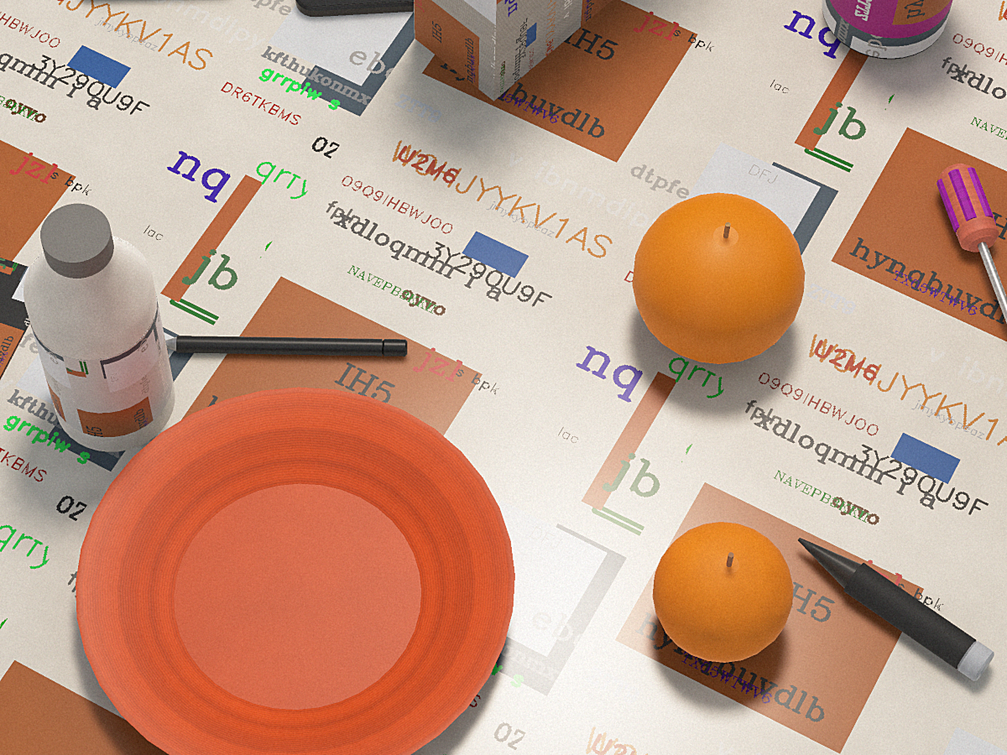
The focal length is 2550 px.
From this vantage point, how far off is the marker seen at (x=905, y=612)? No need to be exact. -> 116 cm.
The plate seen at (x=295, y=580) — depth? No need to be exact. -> 117 cm.
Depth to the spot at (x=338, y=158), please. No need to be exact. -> 129 cm.
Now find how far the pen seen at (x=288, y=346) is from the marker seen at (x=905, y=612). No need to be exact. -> 32 cm.
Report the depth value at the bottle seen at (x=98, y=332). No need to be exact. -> 111 cm.
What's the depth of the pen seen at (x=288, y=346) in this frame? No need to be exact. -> 123 cm.
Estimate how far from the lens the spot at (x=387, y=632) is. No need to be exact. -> 116 cm.
